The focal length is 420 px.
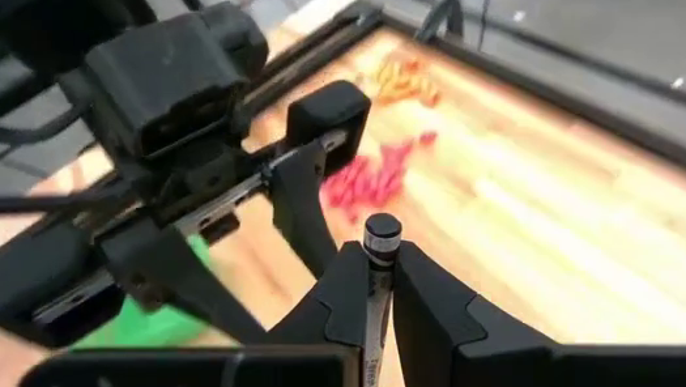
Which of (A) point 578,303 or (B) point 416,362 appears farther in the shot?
(A) point 578,303

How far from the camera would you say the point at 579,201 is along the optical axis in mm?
443

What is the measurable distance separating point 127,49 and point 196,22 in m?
0.027

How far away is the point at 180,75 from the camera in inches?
6.09

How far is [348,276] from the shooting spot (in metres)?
0.083

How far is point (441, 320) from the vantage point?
0.067 m

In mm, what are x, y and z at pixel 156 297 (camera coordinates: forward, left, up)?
(191, 84, -47)

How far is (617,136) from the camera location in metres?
0.477

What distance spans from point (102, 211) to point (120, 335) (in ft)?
0.639

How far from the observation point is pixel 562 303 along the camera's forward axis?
390mm

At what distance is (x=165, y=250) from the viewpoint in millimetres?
172

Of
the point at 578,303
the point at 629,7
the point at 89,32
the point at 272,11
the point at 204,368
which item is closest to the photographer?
the point at 204,368

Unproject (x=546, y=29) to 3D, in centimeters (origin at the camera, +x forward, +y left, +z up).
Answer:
(184.6, -90.2, 72.6)

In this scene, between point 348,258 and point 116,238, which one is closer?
point 348,258

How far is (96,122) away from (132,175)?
1.35 inches

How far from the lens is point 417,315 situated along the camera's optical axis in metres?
0.080

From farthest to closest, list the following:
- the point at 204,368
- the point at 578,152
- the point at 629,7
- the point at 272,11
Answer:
the point at 272,11
the point at 629,7
the point at 578,152
the point at 204,368

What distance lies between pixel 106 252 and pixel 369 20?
629 mm

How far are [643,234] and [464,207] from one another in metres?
0.171

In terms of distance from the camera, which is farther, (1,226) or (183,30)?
(1,226)

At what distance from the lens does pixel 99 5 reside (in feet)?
0.597

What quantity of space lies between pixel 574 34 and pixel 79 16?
2.045 m

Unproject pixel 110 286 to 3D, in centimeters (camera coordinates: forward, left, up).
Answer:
(19.2, 10.6, -4.2)
